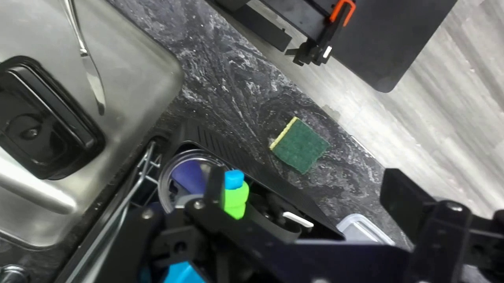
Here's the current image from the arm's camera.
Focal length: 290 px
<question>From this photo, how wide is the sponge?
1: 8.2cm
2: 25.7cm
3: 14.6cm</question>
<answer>1: 8.2cm</answer>
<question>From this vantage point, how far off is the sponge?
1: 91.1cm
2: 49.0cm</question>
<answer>2: 49.0cm</answer>
